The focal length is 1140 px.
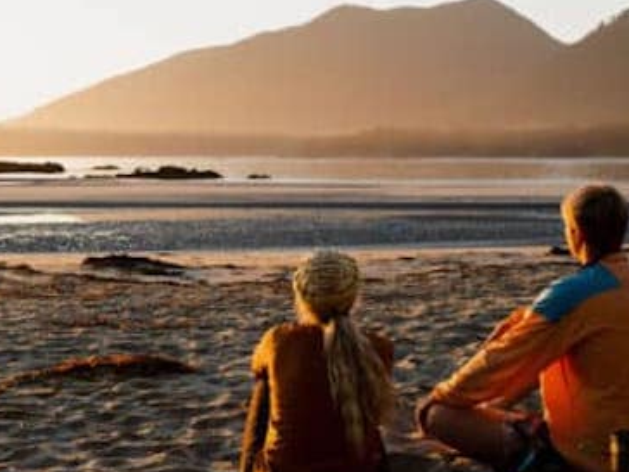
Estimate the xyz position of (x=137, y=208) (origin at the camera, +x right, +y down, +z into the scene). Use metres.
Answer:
(-6.34, -0.99, 41.11)

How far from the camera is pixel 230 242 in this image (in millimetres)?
26743

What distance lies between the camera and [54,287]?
668 inches

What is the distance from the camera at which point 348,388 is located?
544 centimetres

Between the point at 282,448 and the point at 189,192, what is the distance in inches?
1866

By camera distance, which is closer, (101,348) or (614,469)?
(614,469)

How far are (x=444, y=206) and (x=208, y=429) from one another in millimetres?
33194

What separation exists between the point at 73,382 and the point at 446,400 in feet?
13.6

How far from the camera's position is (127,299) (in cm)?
1543

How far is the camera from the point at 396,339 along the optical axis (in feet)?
37.9

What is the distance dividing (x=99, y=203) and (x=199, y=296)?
29.8 m

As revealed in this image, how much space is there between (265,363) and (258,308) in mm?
8714

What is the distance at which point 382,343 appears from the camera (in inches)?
227

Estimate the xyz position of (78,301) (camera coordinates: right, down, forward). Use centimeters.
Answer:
(-313, 87, 1527)

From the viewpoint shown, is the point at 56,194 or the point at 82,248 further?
the point at 56,194

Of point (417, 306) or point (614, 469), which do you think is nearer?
point (614, 469)

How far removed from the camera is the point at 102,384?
9537 mm

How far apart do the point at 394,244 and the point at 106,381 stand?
1691 centimetres

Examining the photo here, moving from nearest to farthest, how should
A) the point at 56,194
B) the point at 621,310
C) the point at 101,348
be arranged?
1. the point at 621,310
2. the point at 101,348
3. the point at 56,194

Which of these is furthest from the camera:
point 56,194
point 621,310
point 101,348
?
point 56,194

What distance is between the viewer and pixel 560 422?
6.42 m

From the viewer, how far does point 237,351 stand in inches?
437

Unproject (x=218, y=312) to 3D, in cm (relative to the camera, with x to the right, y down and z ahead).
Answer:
(-118, 94, 1410)
